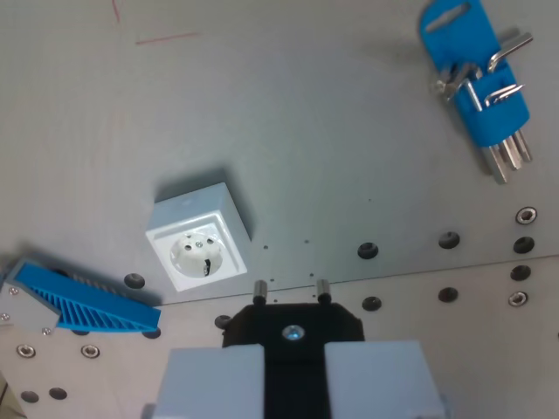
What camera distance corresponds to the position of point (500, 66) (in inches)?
14.05

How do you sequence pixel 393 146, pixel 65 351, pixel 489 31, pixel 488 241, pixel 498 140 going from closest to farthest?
pixel 489 31, pixel 498 140, pixel 393 146, pixel 488 241, pixel 65 351

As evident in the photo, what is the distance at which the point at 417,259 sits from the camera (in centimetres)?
45.1

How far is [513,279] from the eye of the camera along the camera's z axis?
46.8 centimetres

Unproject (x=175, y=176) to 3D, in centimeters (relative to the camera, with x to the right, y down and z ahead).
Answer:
(-8.2, -2.9, 40.5)

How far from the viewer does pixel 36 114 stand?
14.86 inches

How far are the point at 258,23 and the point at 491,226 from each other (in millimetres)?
248

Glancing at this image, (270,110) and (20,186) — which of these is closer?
(270,110)

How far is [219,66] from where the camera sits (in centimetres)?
36.1

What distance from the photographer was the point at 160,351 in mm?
499

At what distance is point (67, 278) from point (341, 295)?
0.769ft

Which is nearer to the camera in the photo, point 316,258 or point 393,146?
point 393,146

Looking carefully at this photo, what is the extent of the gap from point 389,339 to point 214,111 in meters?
0.271

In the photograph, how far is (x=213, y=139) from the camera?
389 mm

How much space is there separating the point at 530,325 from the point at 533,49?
0.263m

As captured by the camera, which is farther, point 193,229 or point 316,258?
point 316,258

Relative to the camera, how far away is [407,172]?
16.05 inches

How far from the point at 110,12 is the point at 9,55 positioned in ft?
0.253

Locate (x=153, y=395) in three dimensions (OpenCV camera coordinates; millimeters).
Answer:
(-129, 181, 529)

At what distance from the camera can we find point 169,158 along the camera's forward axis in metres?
0.396

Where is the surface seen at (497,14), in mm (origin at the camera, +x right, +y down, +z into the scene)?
(140, -130, 347)

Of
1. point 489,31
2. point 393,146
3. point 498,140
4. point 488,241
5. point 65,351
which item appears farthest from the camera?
point 65,351

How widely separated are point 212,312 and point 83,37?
251 millimetres
